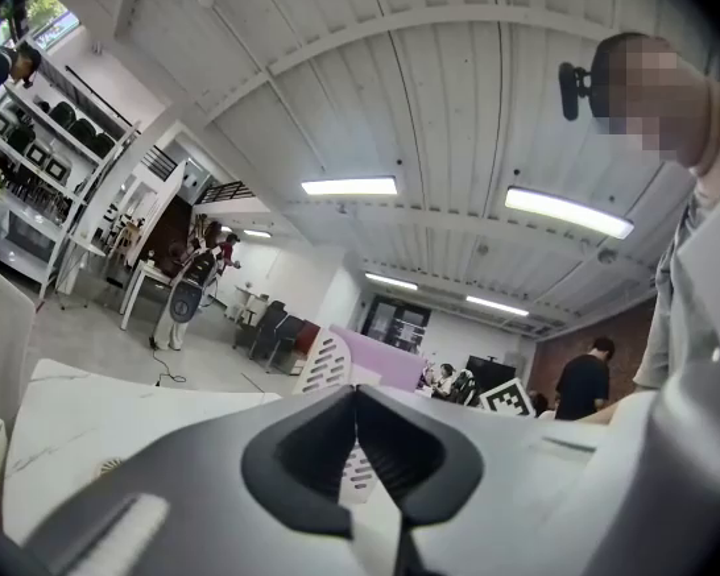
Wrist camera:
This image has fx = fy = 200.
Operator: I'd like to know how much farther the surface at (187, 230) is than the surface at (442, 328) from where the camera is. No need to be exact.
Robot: Approx. 0.7 metres
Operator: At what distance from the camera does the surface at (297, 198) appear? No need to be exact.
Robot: Approx. 3.3 metres
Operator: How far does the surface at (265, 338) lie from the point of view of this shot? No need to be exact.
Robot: Approx. 3.0 metres
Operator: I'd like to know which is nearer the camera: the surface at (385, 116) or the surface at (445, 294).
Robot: The surface at (385, 116)
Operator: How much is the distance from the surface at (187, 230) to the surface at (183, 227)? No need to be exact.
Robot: Approx. 0.2 metres
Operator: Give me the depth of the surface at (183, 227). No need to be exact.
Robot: Approx. 5.3 metres
